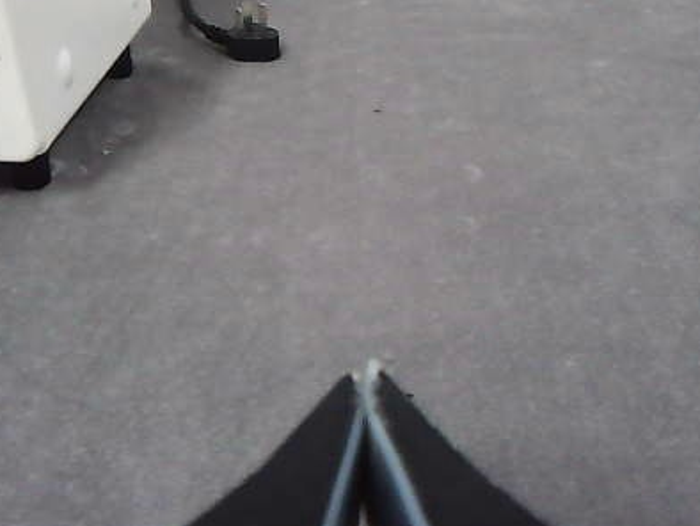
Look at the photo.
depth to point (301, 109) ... 49.0 cm.
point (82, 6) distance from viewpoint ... 40.6 cm.
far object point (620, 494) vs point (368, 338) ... Point (368, 338).
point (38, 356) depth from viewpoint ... 30.6 cm.
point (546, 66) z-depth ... 55.3 cm.
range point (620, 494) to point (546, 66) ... 36.6 cm.
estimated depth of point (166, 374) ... 30.0 cm.
